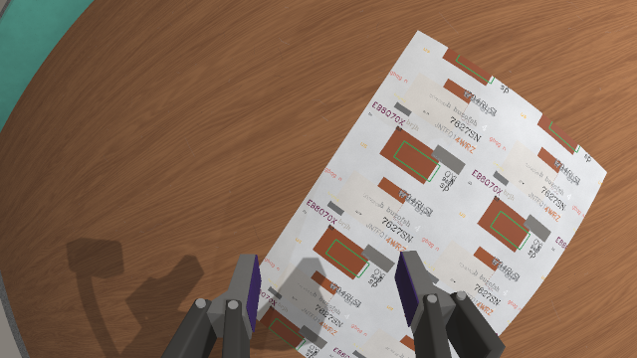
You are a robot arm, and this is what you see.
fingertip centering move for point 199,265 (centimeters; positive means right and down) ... (-12.3, +9.5)
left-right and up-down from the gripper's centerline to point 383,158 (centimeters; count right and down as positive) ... (+4.8, -1.8)
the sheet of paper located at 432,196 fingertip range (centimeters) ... 11.2
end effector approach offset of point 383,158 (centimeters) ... 9.8
